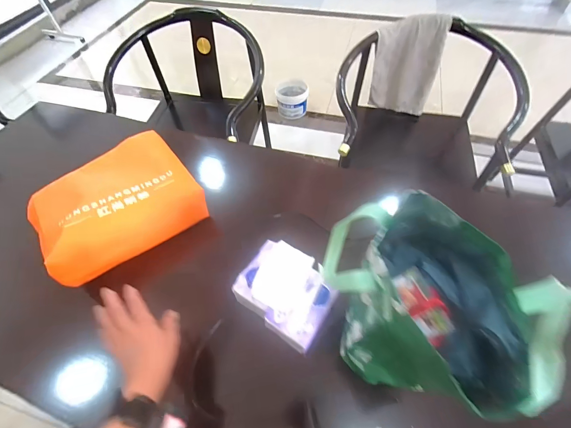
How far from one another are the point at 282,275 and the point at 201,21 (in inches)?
47.89

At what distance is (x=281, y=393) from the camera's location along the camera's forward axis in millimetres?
1021

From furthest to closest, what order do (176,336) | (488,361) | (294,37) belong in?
1. (294,37)
2. (176,336)
3. (488,361)

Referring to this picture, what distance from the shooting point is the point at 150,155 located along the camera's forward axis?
0.698 meters

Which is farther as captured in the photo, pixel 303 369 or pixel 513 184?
pixel 513 184

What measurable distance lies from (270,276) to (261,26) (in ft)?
6.822

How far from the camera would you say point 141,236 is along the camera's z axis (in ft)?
2.013

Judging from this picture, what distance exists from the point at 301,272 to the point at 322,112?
174.5 cm

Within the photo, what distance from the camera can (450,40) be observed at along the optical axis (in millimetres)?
2058

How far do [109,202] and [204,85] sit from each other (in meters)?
1.022

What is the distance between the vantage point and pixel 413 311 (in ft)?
1.224

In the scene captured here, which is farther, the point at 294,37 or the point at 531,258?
the point at 294,37

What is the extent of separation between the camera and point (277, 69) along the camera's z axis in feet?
7.140

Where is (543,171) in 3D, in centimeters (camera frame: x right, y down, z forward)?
(112.3, -18.7, 127.9)

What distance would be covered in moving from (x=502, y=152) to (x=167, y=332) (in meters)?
1.126

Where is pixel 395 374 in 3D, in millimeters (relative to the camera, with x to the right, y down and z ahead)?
(172, 250, 459)

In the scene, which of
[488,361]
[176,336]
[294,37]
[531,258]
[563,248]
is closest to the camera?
[488,361]

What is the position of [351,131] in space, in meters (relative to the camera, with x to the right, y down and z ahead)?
(0.239, -0.299, 1.069)

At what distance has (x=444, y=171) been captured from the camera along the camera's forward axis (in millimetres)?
1605

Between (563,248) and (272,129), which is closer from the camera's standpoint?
(563,248)

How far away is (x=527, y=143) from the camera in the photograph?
1493 millimetres

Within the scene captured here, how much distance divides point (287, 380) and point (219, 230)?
1664mm

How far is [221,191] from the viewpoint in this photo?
2477 millimetres
